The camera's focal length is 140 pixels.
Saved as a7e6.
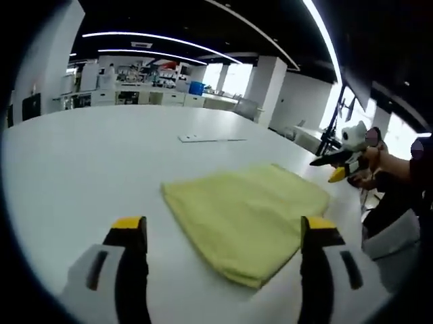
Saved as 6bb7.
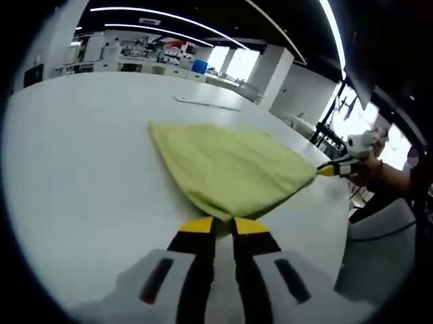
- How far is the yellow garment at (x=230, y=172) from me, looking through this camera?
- 20.5 cm.
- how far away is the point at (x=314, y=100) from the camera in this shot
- 386.8 cm.
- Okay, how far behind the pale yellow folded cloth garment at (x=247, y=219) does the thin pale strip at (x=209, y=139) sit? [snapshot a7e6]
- 28.2 cm.
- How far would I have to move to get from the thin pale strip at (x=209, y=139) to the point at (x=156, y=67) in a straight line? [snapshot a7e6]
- 620.0 cm.
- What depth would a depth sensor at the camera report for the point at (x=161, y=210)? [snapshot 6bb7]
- 12.6 cm.
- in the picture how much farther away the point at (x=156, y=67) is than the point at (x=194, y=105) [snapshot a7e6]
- 220.0 cm.
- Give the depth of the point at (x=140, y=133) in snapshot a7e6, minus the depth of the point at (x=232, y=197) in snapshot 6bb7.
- 24.5 cm.
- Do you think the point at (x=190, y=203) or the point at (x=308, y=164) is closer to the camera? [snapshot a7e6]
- The point at (x=190, y=203).
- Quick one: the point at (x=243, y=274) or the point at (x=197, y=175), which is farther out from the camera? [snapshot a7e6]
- The point at (x=197, y=175).
